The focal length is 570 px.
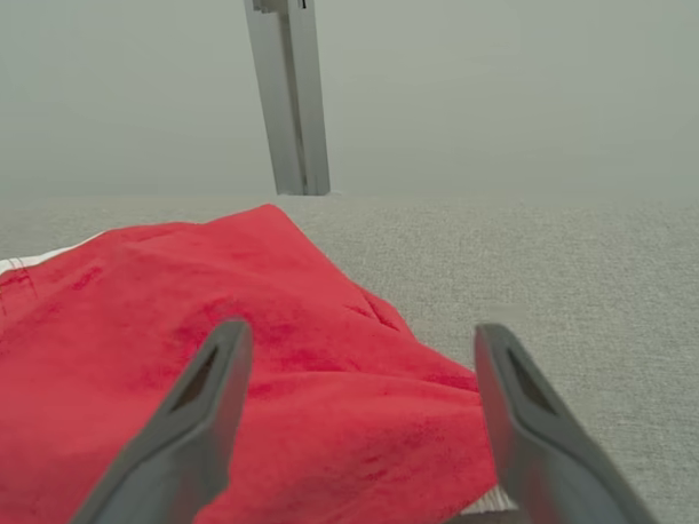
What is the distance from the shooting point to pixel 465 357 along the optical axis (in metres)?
0.261

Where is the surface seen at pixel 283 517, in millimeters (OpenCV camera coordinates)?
(-20, 78, 168)

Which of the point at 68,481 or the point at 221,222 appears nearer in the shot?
the point at 68,481

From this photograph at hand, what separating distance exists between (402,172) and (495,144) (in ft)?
0.396

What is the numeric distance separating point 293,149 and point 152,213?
34.0 centimetres

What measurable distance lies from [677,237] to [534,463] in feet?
1.097

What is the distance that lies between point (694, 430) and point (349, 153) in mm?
575

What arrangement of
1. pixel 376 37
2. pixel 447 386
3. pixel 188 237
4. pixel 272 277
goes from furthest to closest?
pixel 376 37
pixel 188 237
pixel 272 277
pixel 447 386

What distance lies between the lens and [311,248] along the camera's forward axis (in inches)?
10.72

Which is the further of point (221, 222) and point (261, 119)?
point (261, 119)

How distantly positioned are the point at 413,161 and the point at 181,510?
0.684 meters

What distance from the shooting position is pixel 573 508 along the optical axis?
0.069 m

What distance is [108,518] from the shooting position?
2.53 inches

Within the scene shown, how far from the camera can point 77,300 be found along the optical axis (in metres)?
0.257

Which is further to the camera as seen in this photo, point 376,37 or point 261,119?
point 261,119

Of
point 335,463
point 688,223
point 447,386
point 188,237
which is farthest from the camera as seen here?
point 688,223

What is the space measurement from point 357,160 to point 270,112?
12.6cm

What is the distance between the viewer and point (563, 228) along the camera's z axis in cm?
37.1

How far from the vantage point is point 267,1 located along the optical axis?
2.170 feet

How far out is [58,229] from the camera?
0.417 meters

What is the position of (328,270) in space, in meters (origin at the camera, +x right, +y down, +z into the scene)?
(-0.009, 0.004, 0.258)

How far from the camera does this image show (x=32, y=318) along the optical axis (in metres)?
0.250

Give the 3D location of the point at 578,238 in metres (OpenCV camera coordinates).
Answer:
(0.144, -0.015, 0.357)
